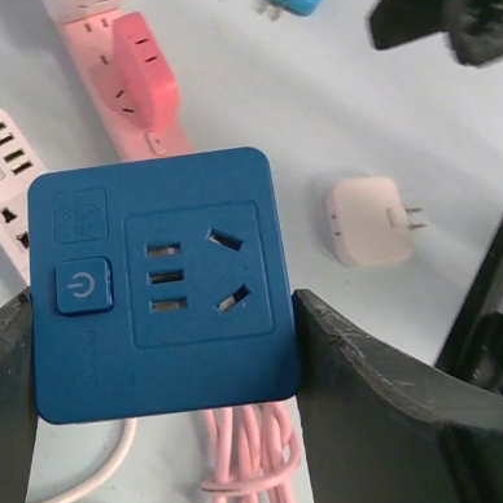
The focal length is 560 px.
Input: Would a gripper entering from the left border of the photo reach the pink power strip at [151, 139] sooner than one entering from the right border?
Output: yes
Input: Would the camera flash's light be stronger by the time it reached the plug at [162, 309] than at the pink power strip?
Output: yes
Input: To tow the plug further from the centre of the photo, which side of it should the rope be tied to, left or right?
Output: left
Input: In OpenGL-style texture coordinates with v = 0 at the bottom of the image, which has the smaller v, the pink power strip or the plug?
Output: the plug
